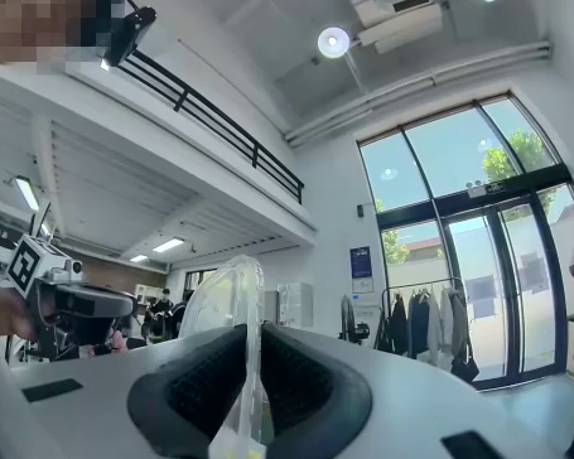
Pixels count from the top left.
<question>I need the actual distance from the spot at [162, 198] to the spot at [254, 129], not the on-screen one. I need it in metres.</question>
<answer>2.087</answer>
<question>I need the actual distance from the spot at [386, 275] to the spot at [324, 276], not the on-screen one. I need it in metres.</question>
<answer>0.960</answer>
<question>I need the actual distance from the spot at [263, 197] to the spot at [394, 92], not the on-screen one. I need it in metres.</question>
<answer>3.299</answer>
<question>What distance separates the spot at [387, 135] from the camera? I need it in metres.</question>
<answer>3.598</answer>
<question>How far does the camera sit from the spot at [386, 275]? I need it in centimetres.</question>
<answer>277.3</answer>
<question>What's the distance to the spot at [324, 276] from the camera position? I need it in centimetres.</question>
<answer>308.6</answer>
